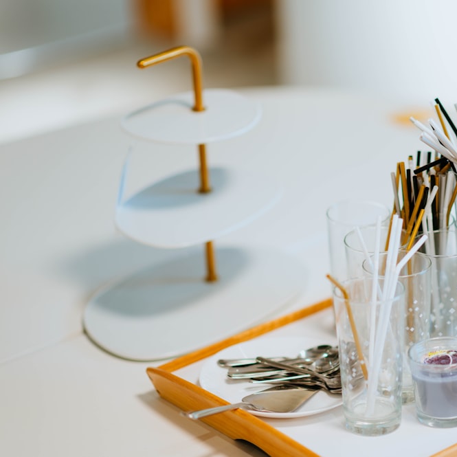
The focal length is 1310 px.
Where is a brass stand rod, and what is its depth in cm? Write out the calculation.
Location: (196, 108)
Edge pixels: (179, 46), (216, 279)
Apparent span = sqrt((216 - 179)^2 + (279 - 46)^2) = 236 px
Physical span ≈ 27.8 cm
Distance from the camera = focal length * physical span / apparent span = 1310 * 27.8 / 236 = 154.3 cm
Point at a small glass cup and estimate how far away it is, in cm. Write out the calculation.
Location: (370, 354)
Edge pixels: (367, 277), (374, 434)
Apparent span = sqrt((374 - 367)^2 + (434 - 277)^2) = 157 px
Physical span ≈ 14.5 cm
Distance from the camera = focal length * physical span / apparent span = 1310 * 14.5 / 157 = 121.0 cm
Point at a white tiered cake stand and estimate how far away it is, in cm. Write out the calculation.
Location: (185, 223)
Edge pixels: (177, 354), (196, 55)
Apparent span = sqrt((196 - 177)^2 + (354 - 55)^2) = 300 px
Physical span ≈ 35.5 cm
Distance from the camera = focal length * physical span / apparent span = 1310 * 35.5 / 300 = 155.0 cm
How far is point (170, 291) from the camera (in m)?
1.604
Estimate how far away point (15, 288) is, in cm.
162.5
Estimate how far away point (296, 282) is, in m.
1.608
